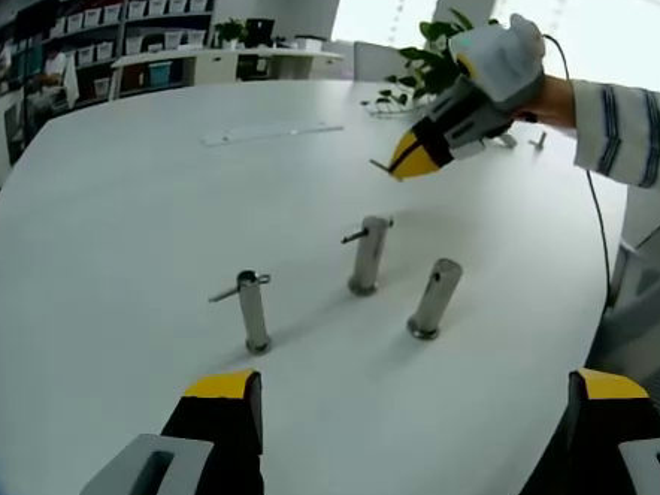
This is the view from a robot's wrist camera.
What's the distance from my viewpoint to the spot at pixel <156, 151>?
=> The spot at pixel <156, 151> sits about 450 millimeters away.
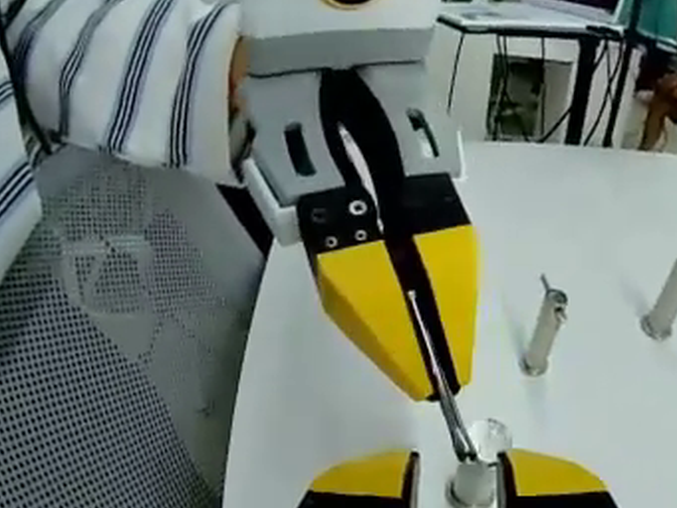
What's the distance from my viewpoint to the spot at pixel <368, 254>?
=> The spot at pixel <368, 254> sits about 116 millimeters away.
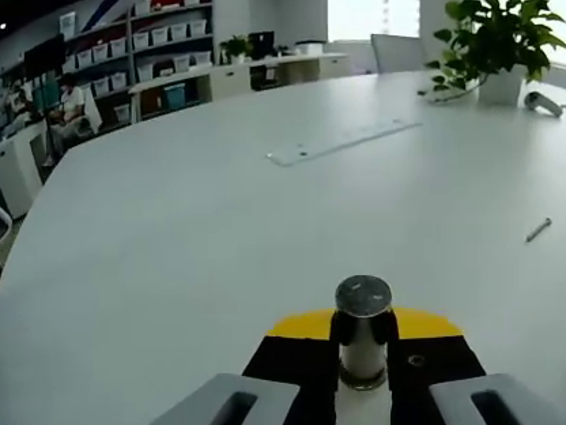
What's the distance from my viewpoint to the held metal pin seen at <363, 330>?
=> The held metal pin seen at <363, 330> sits about 95 millimeters away.
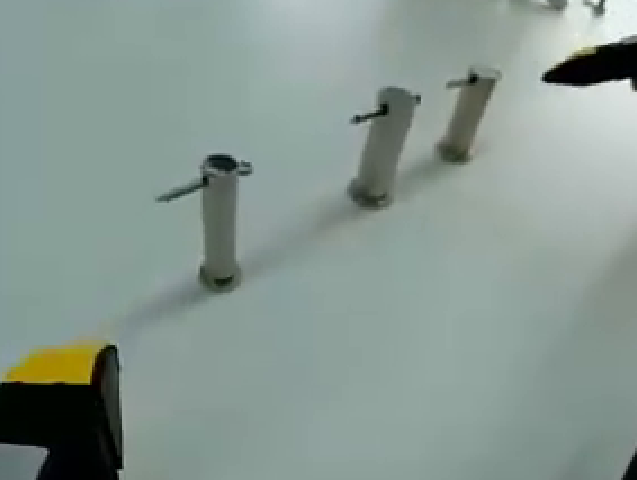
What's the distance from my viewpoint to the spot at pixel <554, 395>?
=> The spot at pixel <554, 395> sits about 188 millimeters away.
